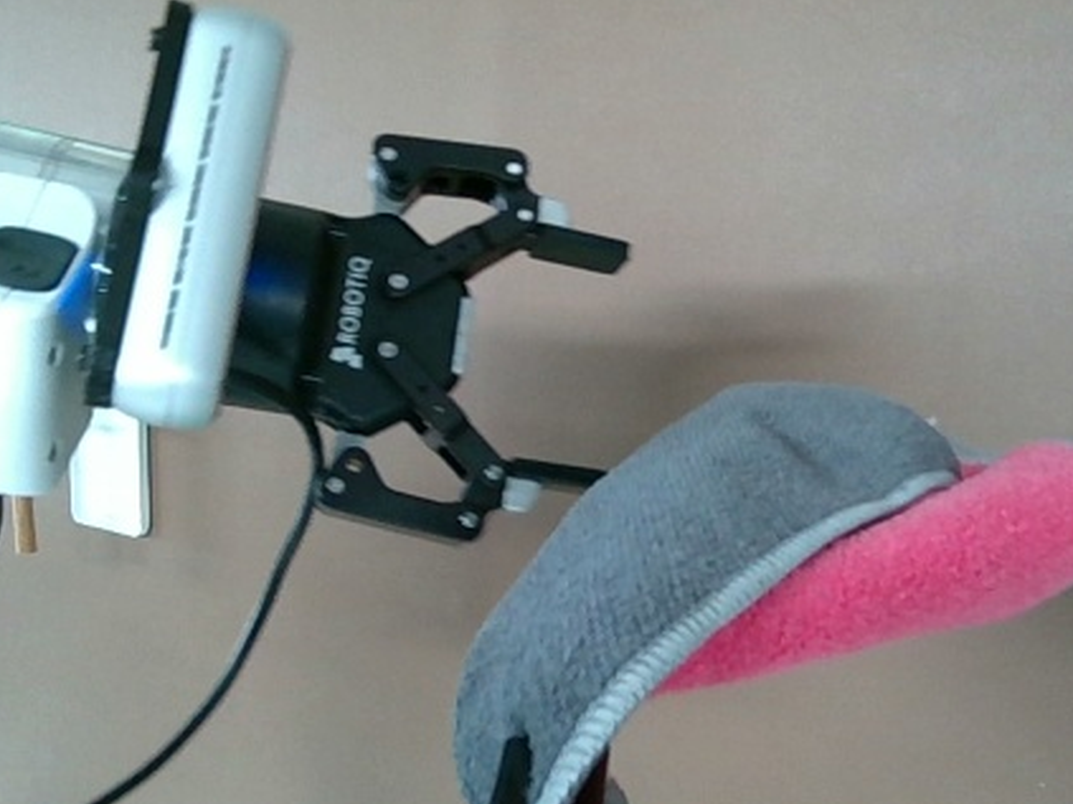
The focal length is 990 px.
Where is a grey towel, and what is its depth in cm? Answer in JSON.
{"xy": [767, 473], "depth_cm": 17.8}
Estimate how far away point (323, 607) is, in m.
0.784
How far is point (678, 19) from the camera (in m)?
0.578
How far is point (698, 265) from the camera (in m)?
0.587
